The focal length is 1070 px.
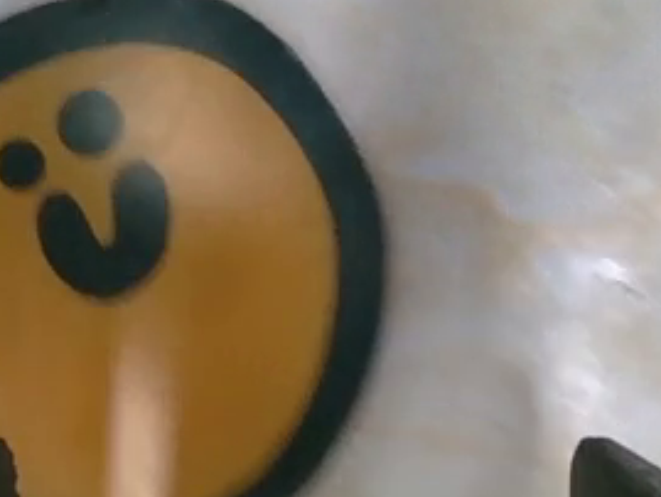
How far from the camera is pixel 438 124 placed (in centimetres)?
16.1

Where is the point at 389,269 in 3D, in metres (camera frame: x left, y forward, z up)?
(-0.009, 0.164, -0.003)

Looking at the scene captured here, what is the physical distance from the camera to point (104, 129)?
16.0 centimetres

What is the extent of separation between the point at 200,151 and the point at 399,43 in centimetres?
3.4

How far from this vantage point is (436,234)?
0.535 feet

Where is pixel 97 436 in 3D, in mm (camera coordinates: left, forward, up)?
(37, 166, -30)

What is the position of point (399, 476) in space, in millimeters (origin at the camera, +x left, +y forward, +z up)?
(-11, 168, -36)

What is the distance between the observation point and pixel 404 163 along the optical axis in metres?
0.16

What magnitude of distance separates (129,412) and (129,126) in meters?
0.04

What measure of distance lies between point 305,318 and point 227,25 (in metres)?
0.04

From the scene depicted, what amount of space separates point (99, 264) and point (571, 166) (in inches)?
2.88

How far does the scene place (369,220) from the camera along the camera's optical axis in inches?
6.40

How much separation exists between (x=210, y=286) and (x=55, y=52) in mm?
41

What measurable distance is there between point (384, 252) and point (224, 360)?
1.18 inches

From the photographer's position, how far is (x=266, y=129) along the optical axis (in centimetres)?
16.0

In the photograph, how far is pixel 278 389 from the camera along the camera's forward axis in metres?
0.17

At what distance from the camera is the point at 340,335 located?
0.17 m

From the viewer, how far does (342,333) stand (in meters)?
0.17
